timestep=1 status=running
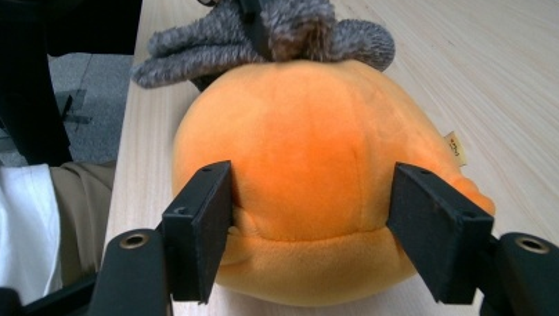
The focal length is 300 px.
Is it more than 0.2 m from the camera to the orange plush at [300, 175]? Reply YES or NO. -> NO
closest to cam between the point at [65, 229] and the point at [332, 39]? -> The point at [332, 39] is nearer the lens.
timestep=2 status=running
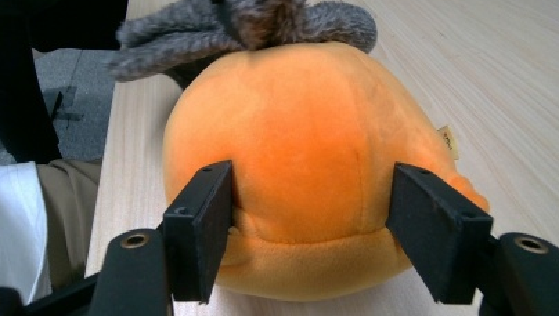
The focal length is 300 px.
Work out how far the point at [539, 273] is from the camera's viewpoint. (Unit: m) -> Roughly 0.053 m.
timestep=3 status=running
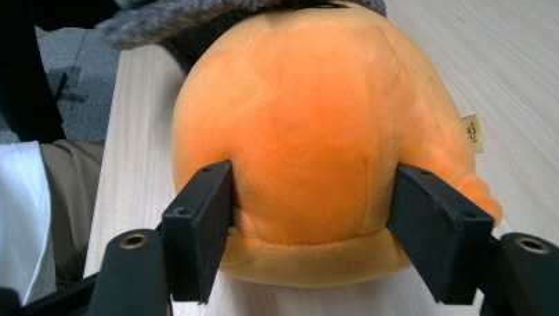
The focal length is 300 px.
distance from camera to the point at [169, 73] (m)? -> 0.246 m from the camera.
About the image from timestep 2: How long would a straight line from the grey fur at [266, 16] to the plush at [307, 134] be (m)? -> approx 0.059 m
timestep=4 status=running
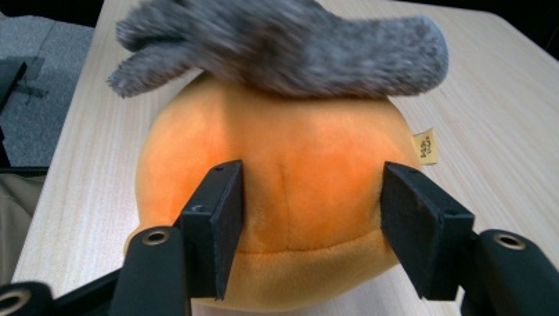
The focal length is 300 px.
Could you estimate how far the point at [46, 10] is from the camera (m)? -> That's 1.050 m.
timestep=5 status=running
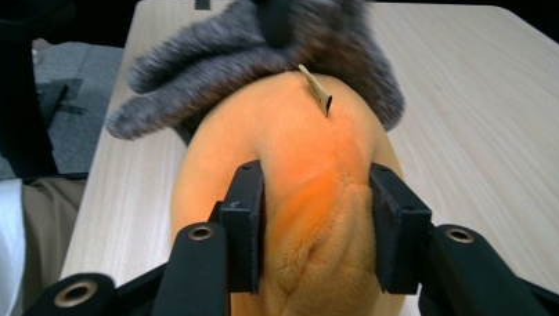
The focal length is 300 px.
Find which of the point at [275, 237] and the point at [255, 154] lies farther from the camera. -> The point at [255, 154] is more distant.
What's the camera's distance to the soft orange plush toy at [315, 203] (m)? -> The depth is 0.076 m.
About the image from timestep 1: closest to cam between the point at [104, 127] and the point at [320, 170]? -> Closer: the point at [320, 170]
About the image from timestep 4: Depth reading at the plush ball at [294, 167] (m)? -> Roughly 0.090 m.
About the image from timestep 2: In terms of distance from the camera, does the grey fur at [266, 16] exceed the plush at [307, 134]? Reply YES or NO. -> YES
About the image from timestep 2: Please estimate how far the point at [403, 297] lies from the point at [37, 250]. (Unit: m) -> It's about 0.267 m.
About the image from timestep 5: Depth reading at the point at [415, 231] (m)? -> About 0.069 m.
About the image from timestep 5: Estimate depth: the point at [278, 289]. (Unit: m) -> The depth is 0.075 m.
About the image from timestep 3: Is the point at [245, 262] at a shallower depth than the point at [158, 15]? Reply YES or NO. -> YES
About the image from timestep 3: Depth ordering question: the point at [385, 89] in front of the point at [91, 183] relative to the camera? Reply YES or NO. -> YES
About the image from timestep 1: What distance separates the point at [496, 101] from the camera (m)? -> 0.270 m from the camera.
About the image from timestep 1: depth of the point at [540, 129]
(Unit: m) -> Estimated at 0.247 m.
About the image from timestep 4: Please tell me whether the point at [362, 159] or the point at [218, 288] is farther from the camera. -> The point at [362, 159] is more distant.
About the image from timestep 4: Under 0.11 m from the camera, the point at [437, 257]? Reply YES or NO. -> YES
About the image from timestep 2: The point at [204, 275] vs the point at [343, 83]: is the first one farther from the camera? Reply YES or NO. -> NO
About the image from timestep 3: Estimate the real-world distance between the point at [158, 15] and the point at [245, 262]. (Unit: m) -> Roughly 0.120 m.
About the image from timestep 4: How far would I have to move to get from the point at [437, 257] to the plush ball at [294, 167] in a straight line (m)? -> About 0.044 m.
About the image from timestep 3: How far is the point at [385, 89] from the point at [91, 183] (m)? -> approx 0.271 m
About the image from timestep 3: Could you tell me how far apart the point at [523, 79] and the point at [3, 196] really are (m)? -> I'd say 0.439 m.
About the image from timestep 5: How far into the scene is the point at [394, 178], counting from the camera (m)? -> The camera is 0.085 m from the point at [394, 178].
